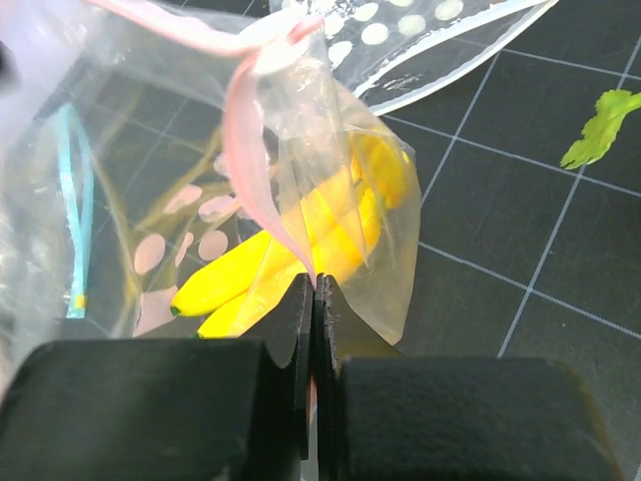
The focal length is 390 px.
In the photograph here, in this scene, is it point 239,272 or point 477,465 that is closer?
point 477,465

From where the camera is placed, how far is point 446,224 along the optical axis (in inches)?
13.54

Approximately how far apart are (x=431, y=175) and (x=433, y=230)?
5.4cm

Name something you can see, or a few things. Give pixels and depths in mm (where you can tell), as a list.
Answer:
- zipper [248,150]
- green leaf [601,125]: 195 mm

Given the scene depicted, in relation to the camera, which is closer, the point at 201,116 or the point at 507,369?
the point at 507,369

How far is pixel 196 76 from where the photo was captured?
0.489 meters

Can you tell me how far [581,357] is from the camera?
0.286m

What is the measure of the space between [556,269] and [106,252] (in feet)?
1.447

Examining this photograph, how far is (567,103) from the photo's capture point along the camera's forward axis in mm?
350

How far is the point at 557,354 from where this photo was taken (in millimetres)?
291

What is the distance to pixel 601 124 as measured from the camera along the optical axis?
195 mm

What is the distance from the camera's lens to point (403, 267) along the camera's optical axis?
1.099 ft

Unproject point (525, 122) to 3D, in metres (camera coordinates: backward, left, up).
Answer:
(-0.354, -0.185, 0.107)

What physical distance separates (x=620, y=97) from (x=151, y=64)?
20.71 inches

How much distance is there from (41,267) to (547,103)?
0.555 meters

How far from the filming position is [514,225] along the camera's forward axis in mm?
328

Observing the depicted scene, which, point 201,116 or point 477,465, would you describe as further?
point 201,116

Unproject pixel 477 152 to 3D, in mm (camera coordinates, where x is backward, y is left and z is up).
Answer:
(-357, -142, 80)
